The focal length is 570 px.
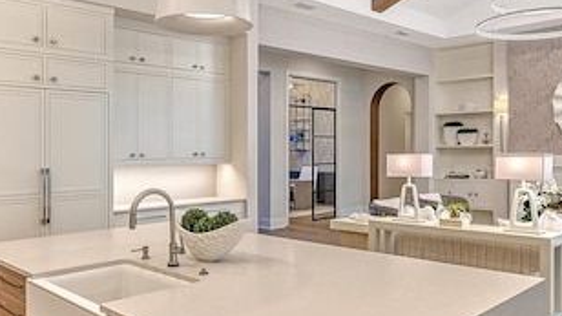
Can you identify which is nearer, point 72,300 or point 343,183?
point 72,300

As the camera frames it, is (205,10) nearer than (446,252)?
Yes

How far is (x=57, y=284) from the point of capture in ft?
7.70

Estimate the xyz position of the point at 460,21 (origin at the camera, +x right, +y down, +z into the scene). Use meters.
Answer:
(2.79, -2.12, 8.55)

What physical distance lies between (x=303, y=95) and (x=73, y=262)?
7769mm

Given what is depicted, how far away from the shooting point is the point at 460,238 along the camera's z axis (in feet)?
14.5

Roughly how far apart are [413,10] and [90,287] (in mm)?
6749

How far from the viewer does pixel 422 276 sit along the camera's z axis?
210cm

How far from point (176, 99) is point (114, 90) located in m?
0.75

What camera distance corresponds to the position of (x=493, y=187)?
8.76 metres

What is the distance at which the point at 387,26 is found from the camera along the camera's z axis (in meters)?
7.80

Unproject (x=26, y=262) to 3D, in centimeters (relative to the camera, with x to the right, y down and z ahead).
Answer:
(-110, 45, 254)

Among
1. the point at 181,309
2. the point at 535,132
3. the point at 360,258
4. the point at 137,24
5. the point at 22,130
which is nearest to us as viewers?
the point at 181,309

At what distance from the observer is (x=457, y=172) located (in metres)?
9.54

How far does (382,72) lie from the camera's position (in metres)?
9.43

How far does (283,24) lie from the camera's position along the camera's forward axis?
687 centimetres

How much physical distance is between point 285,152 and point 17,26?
5.06m

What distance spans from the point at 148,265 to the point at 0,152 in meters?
2.46

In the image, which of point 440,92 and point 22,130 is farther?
point 440,92

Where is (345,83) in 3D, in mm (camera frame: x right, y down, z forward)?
(1218, -1393, 10403)

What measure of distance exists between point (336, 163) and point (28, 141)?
6538 millimetres

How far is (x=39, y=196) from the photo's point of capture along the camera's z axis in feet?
14.8

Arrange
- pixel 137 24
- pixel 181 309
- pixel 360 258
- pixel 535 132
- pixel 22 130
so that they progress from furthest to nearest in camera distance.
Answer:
pixel 535 132
pixel 137 24
pixel 22 130
pixel 360 258
pixel 181 309
